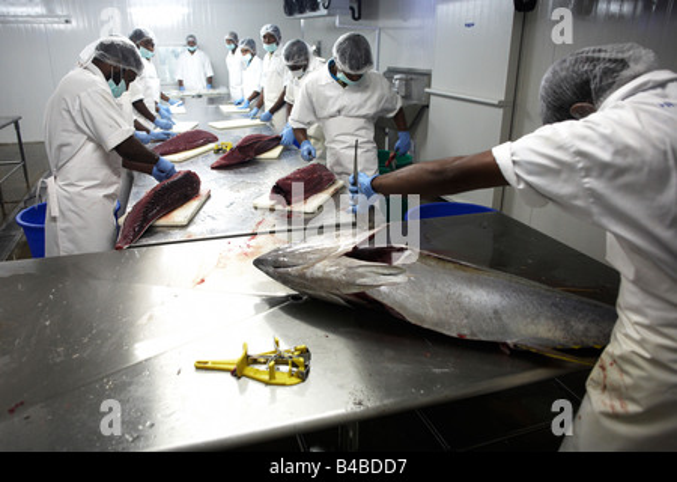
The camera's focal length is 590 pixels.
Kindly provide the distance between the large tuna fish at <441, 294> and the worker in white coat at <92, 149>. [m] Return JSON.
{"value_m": 1.71}

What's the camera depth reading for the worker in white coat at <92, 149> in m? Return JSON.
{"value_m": 2.52}

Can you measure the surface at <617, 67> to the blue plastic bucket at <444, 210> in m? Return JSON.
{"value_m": 1.40}

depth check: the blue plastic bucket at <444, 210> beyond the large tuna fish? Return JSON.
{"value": true}

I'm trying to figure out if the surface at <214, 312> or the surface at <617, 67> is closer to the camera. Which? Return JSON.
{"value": "surface at <617, 67>"}

